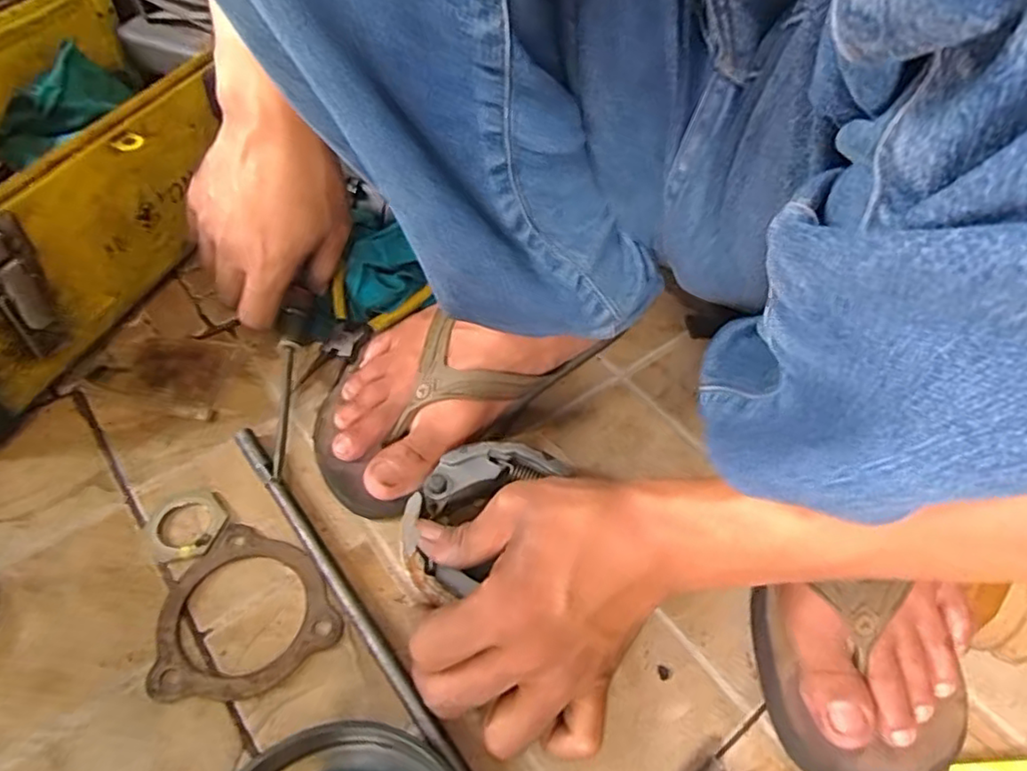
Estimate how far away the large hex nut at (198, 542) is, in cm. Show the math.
Opposite edges: (148, 541), (229, 513)
Real size ≈ 4.8 cm
Size in the image = √((229 − 148)² + (541 − 513)²) = 86 px
Focal length ≈ 640 px
Distance from the camera = focal length × real size / size in the image = 640 × 4.8 / 86 = 35.7 cm
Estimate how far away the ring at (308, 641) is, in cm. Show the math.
Opposite edges: (157, 620), (343, 621)
Real size ≈ 9.7 cm
Size in the image = √((343 − 157)² + (621 − 620)²) = 186 px
Distance from the camera = focal length × real size / size in the image = 640 × 9.7 / 186 = 33.4 cm
